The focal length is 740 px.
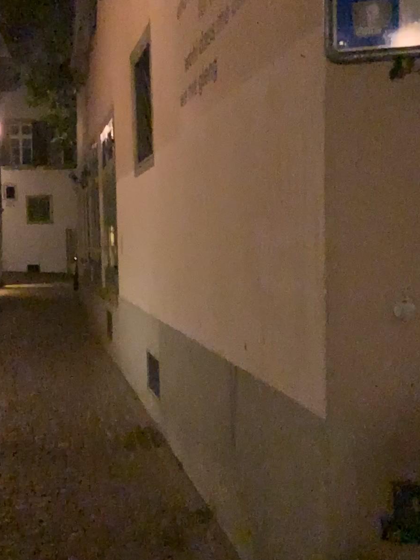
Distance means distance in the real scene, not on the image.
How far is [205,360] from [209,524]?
2.86 feet

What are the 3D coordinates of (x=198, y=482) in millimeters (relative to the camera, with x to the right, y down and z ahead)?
(-67, 1182, 4359)

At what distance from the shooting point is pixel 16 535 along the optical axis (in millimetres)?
3941

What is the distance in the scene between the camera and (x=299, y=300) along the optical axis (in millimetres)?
2994

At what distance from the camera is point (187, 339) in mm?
4493

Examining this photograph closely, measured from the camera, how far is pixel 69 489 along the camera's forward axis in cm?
456

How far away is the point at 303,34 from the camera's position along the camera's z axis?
2.88m

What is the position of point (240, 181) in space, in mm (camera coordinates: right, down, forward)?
(138, -445, 3366)

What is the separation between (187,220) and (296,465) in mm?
1757

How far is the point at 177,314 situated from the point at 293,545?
1.92 metres

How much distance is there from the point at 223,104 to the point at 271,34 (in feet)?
1.86

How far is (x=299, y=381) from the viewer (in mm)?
3033

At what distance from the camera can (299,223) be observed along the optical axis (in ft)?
9.72

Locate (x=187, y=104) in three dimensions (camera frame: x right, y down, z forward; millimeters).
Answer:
(-127, -1013, 4290)

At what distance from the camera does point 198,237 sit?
13.7ft

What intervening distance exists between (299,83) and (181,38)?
5.45 ft

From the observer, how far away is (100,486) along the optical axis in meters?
4.58
